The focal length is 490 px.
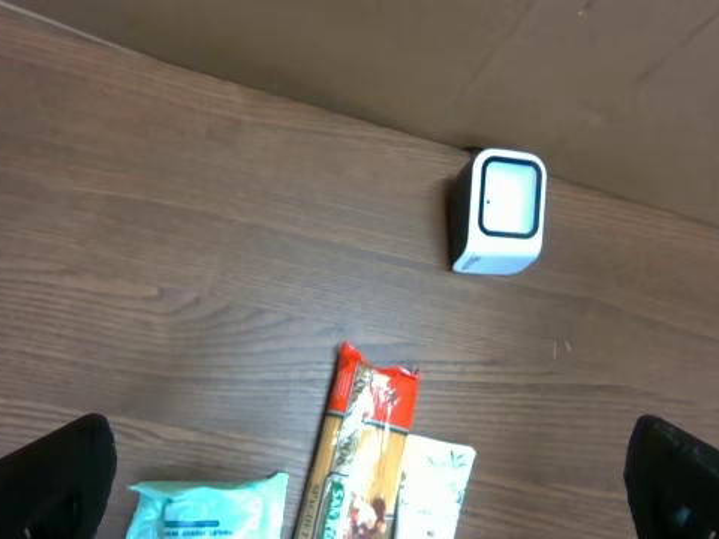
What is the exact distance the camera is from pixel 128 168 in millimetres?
506

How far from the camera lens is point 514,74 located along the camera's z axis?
1.599 feet

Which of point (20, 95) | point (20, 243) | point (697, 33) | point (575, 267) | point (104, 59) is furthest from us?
point (575, 267)

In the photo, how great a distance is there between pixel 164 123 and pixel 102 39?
12.2 centimetres

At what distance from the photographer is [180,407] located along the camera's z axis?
452 millimetres

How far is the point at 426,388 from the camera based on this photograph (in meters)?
0.51

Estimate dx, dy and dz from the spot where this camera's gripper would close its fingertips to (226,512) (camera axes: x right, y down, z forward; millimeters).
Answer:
(-113, 174, 319)

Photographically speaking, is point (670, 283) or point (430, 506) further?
point (670, 283)

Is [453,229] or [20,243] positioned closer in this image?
[20,243]

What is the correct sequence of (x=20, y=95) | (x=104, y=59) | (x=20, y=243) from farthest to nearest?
(x=104, y=59) → (x=20, y=95) → (x=20, y=243)

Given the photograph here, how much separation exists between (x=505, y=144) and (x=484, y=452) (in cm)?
36.2

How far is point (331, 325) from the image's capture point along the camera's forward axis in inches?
20.07

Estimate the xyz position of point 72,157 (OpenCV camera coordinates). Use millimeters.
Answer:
(-292, -114, 496)

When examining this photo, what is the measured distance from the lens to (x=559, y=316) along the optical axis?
0.58m

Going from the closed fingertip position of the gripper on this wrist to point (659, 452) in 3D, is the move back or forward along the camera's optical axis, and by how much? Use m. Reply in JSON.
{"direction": "back", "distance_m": 0.018}

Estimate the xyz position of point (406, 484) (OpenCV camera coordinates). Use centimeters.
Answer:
(4.5, 20.4, 45.9)

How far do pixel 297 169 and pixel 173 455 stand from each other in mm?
320

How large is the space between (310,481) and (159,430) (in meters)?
0.15

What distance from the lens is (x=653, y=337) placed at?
606 mm

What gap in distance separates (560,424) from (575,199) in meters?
0.29

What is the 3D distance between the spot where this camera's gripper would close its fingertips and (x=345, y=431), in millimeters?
376

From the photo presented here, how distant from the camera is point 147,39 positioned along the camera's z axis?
0.53 meters

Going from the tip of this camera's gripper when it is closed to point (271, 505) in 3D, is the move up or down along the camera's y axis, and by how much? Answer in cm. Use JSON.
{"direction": "down", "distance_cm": 17.6}

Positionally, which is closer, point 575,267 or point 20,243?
point 20,243

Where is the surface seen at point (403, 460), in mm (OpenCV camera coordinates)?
(43, 184, 467)

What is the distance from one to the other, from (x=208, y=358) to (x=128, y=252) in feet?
0.44

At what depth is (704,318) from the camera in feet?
2.08
